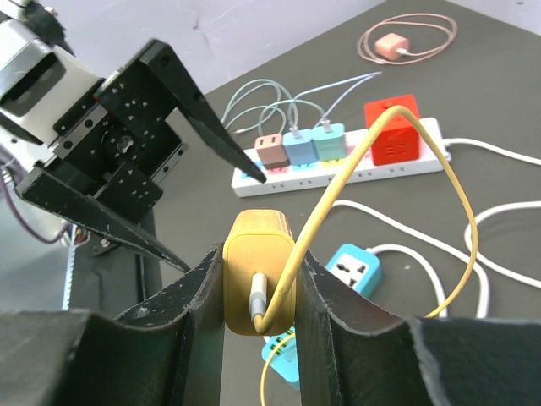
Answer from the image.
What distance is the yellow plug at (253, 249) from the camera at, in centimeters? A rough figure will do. 12cm
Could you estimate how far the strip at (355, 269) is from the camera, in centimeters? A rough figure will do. 36cm
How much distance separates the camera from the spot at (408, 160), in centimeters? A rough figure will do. 43cm
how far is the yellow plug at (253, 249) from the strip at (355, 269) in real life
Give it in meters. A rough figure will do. 0.26m
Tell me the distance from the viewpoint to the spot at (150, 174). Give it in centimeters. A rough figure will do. 28cm
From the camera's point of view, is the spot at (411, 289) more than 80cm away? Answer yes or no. no
